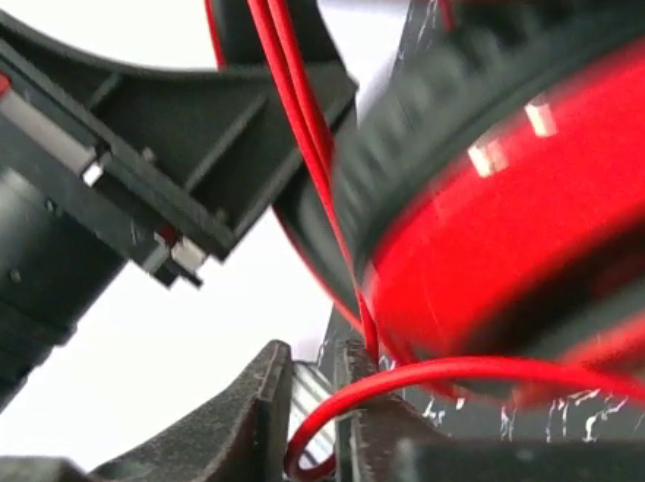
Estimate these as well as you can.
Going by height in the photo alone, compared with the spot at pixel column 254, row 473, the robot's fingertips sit higher.
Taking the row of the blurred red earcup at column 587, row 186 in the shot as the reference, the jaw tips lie below it.
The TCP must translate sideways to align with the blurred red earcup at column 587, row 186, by 3.8 cm to the right.
